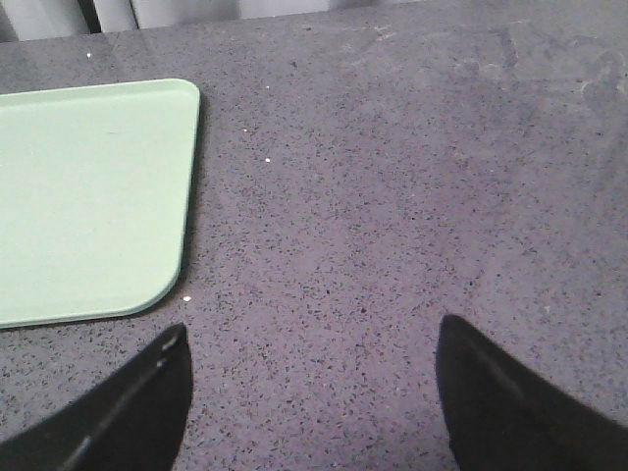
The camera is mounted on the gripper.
Question: right shift needed to reach the green tray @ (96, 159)? Yes or no?
Answer: No.

Question: Is the gripper going to be short of the green tray even after moving 7 in in the direction it points? Yes or no?
Answer: Yes.

